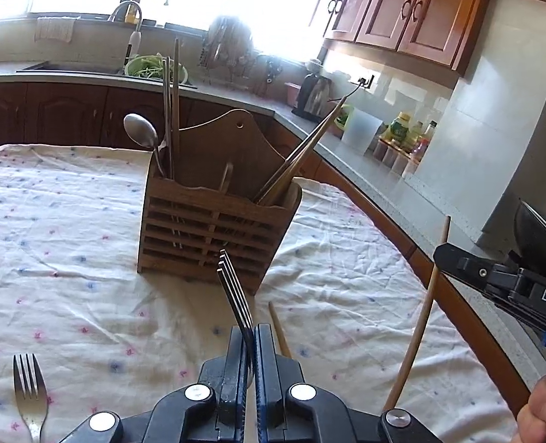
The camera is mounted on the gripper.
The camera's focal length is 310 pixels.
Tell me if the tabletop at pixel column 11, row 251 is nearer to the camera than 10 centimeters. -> nope
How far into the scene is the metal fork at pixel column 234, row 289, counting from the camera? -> 13.9 centimeters, roughly.
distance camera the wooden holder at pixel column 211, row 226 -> I'd say 30.1 centimeters.
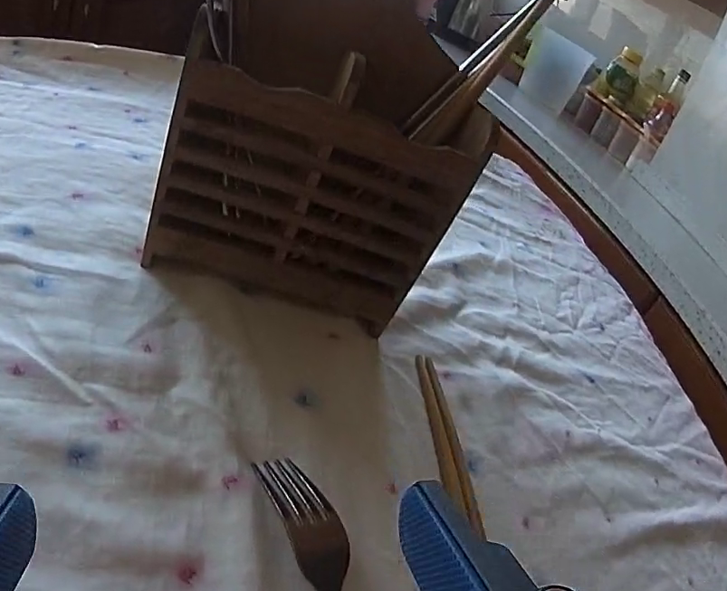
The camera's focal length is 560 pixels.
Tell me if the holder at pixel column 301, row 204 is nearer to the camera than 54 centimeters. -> yep
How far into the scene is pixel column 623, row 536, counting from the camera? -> 29.2 centimeters, roughly.
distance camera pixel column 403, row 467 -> I'd say 25.4 centimeters.
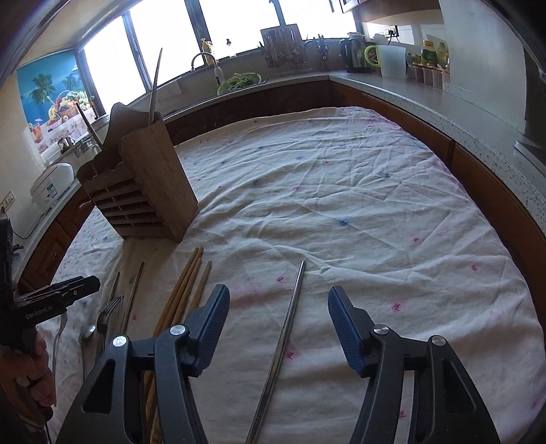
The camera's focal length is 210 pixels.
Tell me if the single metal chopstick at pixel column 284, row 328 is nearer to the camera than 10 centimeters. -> nope
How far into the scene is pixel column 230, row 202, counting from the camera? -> 26.1 centimeters, roughly.
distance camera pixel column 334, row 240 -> I'd say 18.4 centimeters.
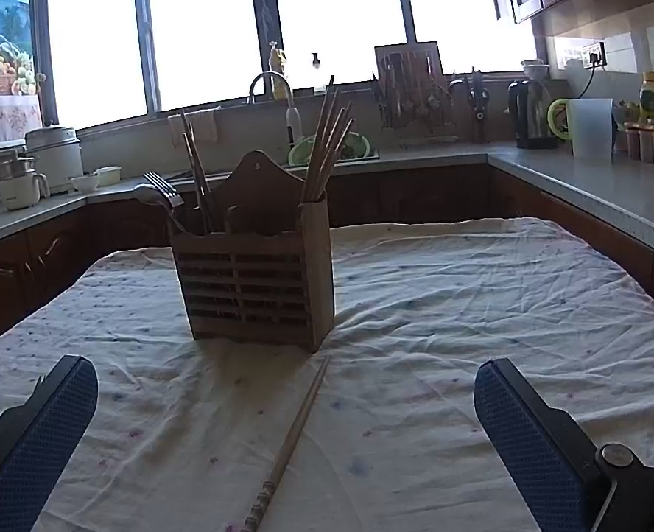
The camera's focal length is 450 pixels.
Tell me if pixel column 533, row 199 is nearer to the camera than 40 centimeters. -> nope
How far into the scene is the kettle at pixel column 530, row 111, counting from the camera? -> 132.7 centimeters, roughly.
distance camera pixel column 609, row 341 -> I'd say 35.1 centimeters.
